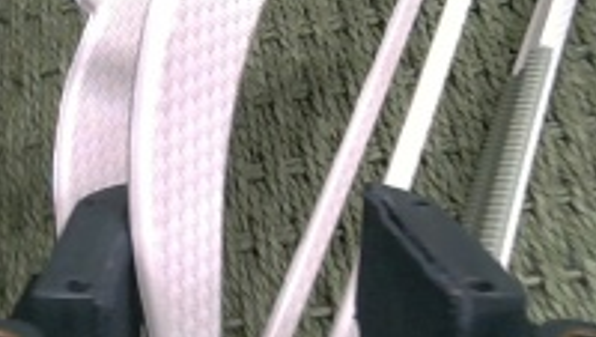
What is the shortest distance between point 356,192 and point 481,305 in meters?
0.134

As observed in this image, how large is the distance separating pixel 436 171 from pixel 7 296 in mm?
139

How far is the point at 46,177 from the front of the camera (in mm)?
200

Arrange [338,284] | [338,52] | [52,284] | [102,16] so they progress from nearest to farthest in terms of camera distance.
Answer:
1. [52,284]
2. [102,16]
3. [338,284]
4. [338,52]

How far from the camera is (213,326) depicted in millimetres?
87

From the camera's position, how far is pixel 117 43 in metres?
0.107

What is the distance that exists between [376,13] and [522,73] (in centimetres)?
5.3

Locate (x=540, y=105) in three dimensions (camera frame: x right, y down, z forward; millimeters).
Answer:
(77, -20, 228)

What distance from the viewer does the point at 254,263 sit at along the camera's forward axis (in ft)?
0.640

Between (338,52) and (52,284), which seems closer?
(52,284)

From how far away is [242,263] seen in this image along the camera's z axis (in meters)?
0.195

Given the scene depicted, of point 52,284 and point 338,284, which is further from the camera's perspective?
point 338,284

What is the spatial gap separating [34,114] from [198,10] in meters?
0.146

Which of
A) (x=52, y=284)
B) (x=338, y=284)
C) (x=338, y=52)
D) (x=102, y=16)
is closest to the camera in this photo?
(x=52, y=284)

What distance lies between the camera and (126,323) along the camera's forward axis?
0.079 m

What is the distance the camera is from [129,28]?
0.108 meters

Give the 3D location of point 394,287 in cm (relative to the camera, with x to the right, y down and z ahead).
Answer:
(1.3, 1.6, 9.0)

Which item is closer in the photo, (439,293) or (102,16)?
(439,293)

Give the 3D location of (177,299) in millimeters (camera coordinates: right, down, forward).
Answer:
(-16, 18, 84)

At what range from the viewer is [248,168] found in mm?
209

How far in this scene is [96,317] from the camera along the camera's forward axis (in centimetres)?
6.9

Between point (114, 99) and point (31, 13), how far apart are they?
146 millimetres

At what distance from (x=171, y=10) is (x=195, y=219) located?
2.7 cm
